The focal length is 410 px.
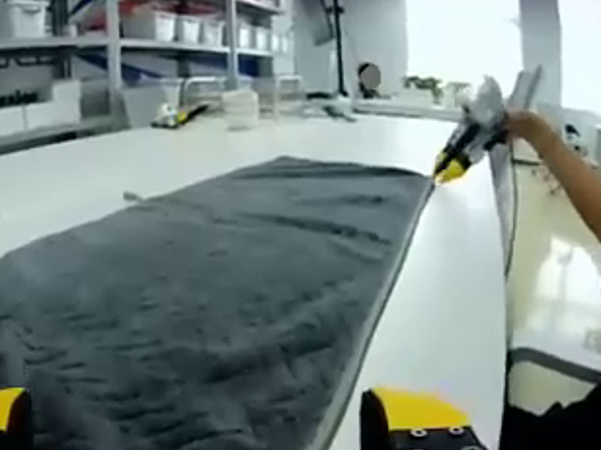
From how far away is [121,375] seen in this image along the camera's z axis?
20.3 centimetres

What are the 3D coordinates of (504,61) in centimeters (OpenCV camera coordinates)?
(299.9, -218.0, 499.6)

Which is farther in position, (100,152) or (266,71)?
(266,71)

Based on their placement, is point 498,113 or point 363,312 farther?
point 498,113

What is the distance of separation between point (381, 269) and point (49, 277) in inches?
11.21

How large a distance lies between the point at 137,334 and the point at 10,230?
289 mm

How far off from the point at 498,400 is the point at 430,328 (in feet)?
0.269

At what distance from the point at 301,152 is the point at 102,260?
2.090 ft

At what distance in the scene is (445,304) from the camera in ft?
1.017

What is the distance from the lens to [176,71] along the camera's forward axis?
3911 mm

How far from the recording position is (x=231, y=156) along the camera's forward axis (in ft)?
2.815

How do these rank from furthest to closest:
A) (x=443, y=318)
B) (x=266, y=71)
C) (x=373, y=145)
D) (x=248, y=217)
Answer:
1. (x=266, y=71)
2. (x=373, y=145)
3. (x=248, y=217)
4. (x=443, y=318)

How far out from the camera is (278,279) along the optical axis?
1.086ft

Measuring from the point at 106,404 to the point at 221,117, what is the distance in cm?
168.5

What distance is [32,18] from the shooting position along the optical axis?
1.854 metres

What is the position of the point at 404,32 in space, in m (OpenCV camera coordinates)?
(1.664, -2.738, 5.479)

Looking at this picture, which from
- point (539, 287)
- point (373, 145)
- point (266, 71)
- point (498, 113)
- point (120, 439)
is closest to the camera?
point (120, 439)

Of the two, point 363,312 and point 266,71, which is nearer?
point 363,312

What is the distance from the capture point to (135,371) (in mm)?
209

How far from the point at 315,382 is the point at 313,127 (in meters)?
1.309

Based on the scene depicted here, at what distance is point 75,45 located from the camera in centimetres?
229.6

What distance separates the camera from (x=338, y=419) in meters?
0.194

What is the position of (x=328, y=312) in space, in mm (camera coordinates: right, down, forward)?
(21, 61, 288)
